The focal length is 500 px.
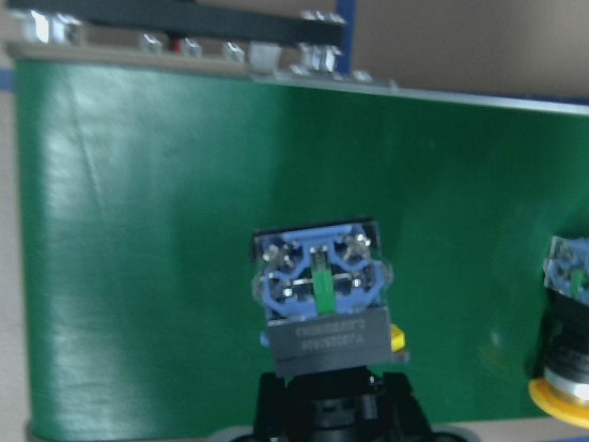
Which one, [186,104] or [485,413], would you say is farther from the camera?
[485,413]

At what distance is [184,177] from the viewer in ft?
0.587

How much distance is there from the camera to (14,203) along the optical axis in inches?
9.37

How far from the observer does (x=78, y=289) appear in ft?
0.596

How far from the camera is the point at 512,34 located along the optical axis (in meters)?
0.260

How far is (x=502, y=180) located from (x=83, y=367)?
7.19 inches

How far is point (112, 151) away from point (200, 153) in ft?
0.097

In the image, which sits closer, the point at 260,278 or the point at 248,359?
the point at 260,278

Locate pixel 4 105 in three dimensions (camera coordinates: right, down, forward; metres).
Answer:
(-0.132, -0.053, 0.225)

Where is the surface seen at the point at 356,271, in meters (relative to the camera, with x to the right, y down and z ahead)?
(0.017, 0.014, 0.136)

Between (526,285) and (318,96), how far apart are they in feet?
0.418

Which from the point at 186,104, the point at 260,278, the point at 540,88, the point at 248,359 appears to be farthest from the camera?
the point at 540,88

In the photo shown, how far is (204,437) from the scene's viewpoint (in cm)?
20.9

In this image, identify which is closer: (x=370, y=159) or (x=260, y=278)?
(x=260, y=278)

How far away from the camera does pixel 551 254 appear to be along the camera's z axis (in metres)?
0.221

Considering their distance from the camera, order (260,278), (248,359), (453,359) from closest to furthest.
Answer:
(260,278), (248,359), (453,359)

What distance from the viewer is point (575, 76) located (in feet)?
0.896

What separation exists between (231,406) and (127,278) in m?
0.070

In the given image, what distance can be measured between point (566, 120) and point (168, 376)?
192 mm

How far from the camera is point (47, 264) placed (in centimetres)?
17.7

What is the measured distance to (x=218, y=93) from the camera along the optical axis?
0.173 meters

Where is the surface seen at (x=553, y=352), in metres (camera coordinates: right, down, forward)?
(0.120, 0.061, 0.230)

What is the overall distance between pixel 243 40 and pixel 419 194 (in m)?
0.091
